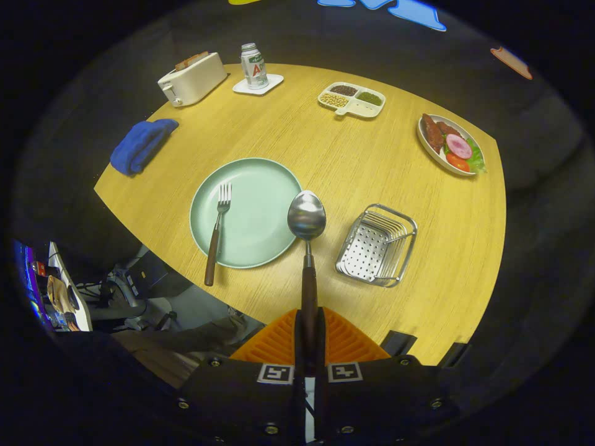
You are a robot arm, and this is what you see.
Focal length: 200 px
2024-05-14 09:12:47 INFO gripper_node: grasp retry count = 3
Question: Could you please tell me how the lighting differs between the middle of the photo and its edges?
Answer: Bright middle, very dark edges.

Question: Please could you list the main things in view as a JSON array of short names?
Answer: ["wooden table", "green plate", "fork", "spoon", "wire basket", "toaster", "blue cloth", "bottle or can", "white coaster", "divided tray", "plate of food", "gripper"]

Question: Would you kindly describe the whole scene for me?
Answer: A wide-angle view looks down on a light wooden table set with tableware and food, surrounded by a dark room. A gripper with orange fingers reaches in from the bottom, holding a dark-handled utensil over the table. Other items, including a toaster and a blue cloth, are arranged around the tabletop.

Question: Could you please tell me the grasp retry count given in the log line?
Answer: 3 retries

Question: I'm trying to figure out if the wooden table seen at (338, 161) or the fork seen at (217, 232) is closer to the camera. Which?
Answer: the fork

